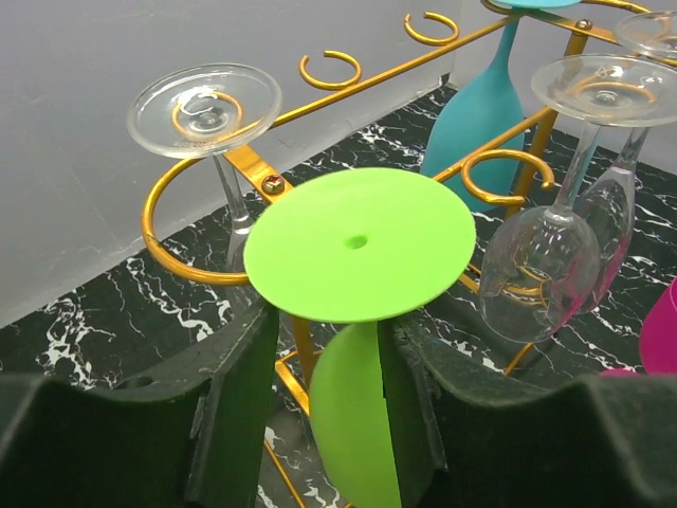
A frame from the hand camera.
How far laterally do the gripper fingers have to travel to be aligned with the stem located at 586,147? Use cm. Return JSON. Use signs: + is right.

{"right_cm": 13.1}

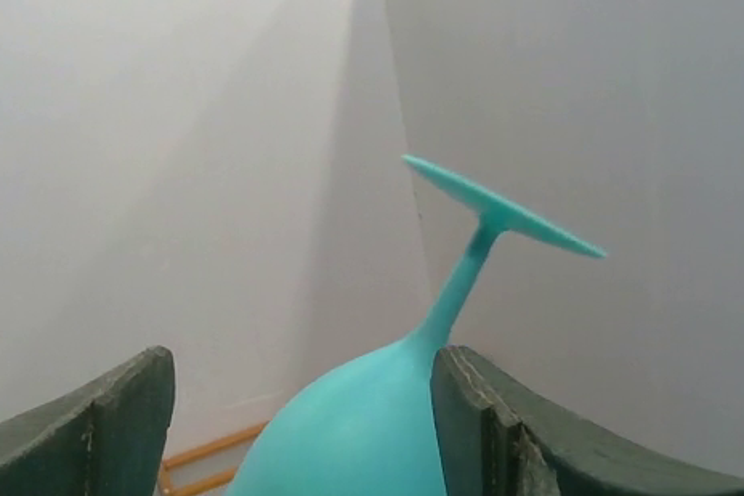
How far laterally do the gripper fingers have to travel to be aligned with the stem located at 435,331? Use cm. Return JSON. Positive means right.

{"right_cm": 4.2}

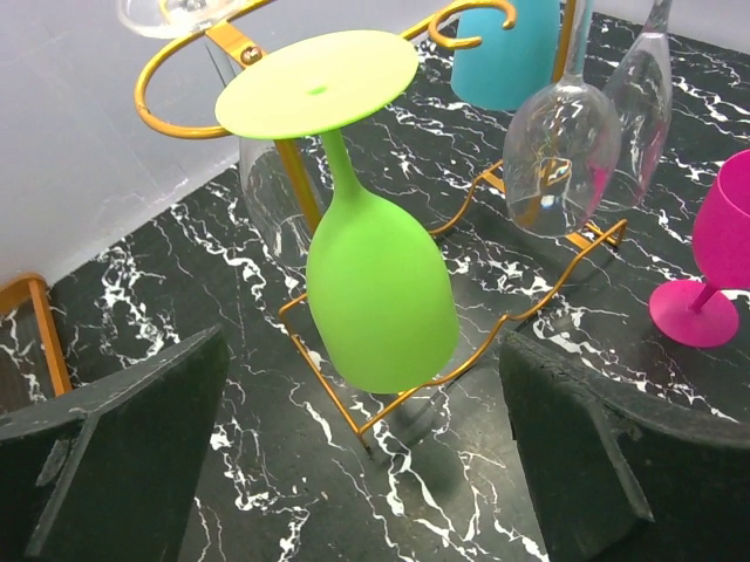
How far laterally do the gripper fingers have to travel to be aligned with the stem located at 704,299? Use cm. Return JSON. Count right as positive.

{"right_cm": 30.8}

